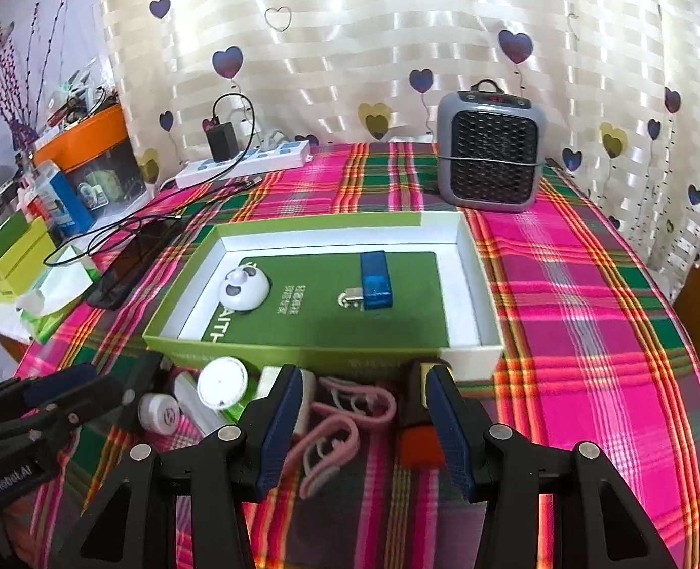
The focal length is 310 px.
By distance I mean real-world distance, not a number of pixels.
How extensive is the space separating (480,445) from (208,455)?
69mm

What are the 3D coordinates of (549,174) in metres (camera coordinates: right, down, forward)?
(0.318, -0.180, 0.405)

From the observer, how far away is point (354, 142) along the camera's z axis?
21.35 inches

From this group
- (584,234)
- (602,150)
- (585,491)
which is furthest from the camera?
(602,150)

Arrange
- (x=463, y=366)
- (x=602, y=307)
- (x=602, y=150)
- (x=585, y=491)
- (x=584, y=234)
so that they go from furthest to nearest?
1. (x=602, y=150)
2. (x=584, y=234)
3. (x=602, y=307)
4. (x=463, y=366)
5. (x=585, y=491)

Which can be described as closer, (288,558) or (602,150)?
(288,558)

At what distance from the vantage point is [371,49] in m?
0.41

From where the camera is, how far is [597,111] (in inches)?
15.24

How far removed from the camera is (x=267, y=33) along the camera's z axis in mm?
394

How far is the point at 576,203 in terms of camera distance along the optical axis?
1.093 feet

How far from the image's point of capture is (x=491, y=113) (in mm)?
247

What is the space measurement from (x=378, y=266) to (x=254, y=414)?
0.576ft

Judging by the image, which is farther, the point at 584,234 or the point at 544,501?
the point at 584,234

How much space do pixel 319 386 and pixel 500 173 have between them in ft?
0.88

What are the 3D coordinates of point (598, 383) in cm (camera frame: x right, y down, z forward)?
(16.9, 6.7, 15.5)

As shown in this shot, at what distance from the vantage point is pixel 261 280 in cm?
24.8

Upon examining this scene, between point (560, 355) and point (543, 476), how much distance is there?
0.515 feet

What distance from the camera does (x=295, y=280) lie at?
0.26 meters

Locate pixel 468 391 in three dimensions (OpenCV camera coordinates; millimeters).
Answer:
(72, 65, 173)

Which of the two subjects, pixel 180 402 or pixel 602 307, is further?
pixel 602 307

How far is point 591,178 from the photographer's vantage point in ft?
1.61

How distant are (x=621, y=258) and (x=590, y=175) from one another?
386mm

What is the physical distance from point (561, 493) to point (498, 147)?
30.2cm
